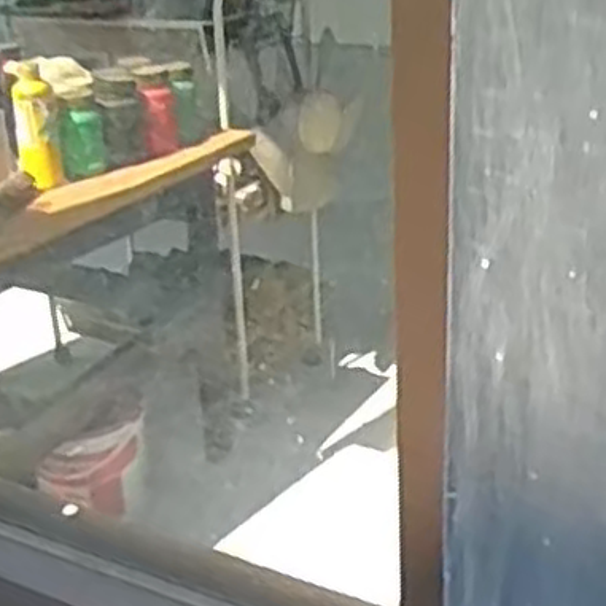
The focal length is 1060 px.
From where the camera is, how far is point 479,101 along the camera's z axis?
403 millimetres

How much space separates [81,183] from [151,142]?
0.183 metres

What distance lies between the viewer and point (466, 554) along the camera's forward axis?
49.3cm

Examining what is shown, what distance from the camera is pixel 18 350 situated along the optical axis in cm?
214.4

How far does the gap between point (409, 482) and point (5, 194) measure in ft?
2.973

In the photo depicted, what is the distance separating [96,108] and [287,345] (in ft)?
2.610

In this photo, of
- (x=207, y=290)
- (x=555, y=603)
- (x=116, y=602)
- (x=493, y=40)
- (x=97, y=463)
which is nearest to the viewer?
(x=493, y=40)

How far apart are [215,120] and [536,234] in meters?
1.402

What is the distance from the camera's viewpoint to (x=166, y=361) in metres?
1.859

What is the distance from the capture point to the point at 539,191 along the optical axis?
40.5 centimetres

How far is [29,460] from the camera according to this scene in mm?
1465

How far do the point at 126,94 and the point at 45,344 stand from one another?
2.715 feet

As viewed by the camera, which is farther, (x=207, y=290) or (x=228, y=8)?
(x=207, y=290)

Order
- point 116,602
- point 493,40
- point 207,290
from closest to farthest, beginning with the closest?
point 493,40
point 116,602
point 207,290

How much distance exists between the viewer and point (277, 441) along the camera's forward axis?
1.974m

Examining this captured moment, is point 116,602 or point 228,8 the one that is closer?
point 116,602

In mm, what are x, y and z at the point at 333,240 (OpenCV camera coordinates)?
(60, -124, 2133)

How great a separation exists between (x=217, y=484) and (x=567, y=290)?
1.517 metres

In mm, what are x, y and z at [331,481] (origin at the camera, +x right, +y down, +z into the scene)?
(42, 261, 1542)

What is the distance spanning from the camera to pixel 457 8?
0.395m

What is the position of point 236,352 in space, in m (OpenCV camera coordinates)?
(-0.120, 0.089, 1.891)

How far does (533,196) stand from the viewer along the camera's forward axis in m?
0.406

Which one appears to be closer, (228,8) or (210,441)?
(228,8)
